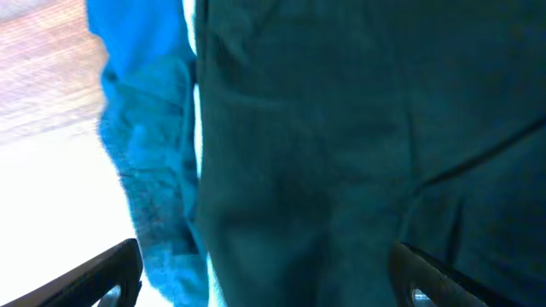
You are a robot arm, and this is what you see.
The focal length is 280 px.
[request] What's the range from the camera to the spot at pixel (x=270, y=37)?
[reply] About 17.5 cm
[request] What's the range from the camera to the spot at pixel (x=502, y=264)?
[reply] About 18.4 cm
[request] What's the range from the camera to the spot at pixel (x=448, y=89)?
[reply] About 18.6 cm
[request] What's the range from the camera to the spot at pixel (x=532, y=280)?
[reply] About 18.0 cm
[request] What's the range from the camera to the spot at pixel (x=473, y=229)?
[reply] About 18.5 cm
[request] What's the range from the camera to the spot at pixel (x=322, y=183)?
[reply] About 18.5 cm
